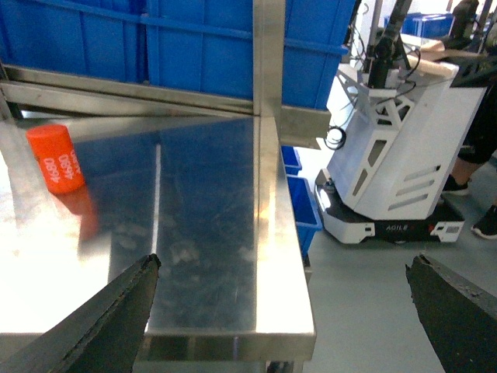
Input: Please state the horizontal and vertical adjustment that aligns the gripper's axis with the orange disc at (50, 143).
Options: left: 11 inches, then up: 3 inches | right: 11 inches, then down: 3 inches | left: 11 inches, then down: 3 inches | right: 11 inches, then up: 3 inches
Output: left: 11 inches, then down: 3 inches
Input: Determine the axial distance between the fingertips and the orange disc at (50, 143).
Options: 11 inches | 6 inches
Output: 11 inches
